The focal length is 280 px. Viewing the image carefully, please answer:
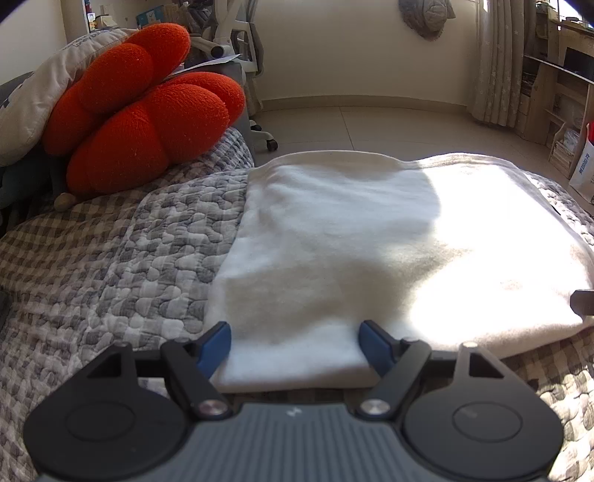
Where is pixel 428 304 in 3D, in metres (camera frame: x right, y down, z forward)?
(0.084, 0.027, 0.155)

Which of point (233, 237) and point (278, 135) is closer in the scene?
point (233, 237)

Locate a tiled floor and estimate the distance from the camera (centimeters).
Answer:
(371,125), 154.4 centimeters

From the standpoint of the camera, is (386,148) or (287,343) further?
(386,148)

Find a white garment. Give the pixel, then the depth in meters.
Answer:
[334, 237], 0.194 meters

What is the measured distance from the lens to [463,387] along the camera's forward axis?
6.1cm

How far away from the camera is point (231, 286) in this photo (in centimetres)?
18.1

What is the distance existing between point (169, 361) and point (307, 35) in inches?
86.64

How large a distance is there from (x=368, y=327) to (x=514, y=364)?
10.2 centimetres

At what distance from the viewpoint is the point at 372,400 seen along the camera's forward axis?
6.4 cm

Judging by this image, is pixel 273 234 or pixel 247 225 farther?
pixel 247 225

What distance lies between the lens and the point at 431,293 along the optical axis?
0.160 meters

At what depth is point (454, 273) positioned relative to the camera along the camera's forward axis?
0.167 meters

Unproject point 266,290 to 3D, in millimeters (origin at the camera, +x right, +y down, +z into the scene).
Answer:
(-17, 19, 177)

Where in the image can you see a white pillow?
(33, 99)

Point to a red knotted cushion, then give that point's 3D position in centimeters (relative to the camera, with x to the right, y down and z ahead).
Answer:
(141, 111), at (-22.4, -22.2, 32.2)

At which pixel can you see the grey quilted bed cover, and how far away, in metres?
(111, 259), 0.257 metres

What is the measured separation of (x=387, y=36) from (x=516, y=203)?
6.743 ft

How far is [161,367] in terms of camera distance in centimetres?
8.9

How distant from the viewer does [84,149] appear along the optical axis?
32.8 cm

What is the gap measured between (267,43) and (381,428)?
2.245 metres

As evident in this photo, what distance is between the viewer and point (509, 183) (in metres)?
0.233
